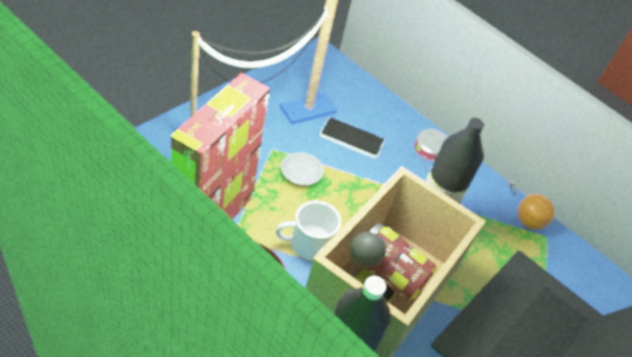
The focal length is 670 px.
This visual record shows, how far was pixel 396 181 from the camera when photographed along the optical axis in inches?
52.25

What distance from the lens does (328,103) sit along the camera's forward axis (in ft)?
5.483

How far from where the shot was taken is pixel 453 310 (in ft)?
4.438

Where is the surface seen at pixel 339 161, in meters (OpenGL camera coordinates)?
(0.055, 0.040, -1.571)

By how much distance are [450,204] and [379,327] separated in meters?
0.379

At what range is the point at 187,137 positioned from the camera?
1.114 m

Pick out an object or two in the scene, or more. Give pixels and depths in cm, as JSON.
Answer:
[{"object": "ball", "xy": [367, 249], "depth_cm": 120.0}, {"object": "can", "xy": [429, 144], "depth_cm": 160.8}, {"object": "phone", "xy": [352, 137], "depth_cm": 161.8}, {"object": "laptop", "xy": [550, 346], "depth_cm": 131.8}]

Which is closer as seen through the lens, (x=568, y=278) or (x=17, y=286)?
(x=568, y=278)

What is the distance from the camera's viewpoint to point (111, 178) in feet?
2.698

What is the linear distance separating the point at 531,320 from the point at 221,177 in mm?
692

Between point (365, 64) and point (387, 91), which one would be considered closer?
point (387, 91)

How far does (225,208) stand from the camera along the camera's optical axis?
52.43 inches

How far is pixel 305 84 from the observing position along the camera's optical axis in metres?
1.724

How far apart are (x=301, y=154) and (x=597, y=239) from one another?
78.6 centimetres

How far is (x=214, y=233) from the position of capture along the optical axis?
69.6 centimetres

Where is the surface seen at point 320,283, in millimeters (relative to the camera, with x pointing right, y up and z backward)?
(9, -190, -1209)

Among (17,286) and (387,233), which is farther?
(17,286)

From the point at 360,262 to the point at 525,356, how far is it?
397 mm
